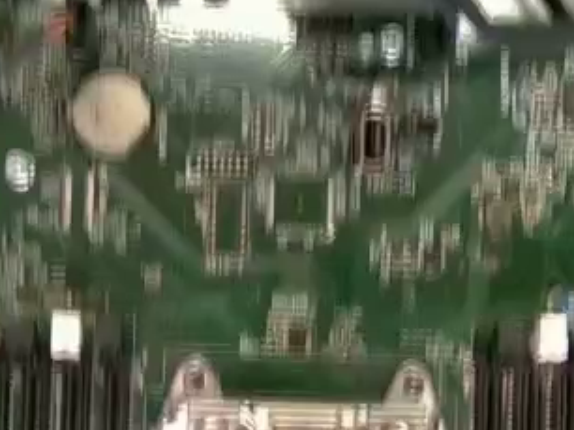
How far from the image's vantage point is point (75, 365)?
7.17 inches

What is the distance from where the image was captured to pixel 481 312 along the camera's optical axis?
19.4 cm

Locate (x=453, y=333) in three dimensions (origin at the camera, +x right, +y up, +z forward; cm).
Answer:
(4.3, -3.1, 19.3)

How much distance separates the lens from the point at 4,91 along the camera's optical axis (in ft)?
0.62

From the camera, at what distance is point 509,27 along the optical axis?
0.19 m

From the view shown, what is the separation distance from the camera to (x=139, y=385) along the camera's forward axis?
187mm

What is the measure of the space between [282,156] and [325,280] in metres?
0.03

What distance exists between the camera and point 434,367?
19.2cm

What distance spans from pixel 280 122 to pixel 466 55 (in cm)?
5.2

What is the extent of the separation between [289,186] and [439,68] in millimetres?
50

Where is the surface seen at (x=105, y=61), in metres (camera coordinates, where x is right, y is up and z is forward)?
(-0.047, 0.040, 0.191)

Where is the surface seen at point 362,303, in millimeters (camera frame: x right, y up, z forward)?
(19, -23, 192)

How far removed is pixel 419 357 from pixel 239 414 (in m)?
0.05

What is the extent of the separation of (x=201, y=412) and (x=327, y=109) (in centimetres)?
8.3

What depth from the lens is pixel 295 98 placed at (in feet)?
0.64

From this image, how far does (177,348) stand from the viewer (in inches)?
7.40

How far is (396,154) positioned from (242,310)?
0.185 feet

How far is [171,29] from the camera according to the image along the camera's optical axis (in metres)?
0.19
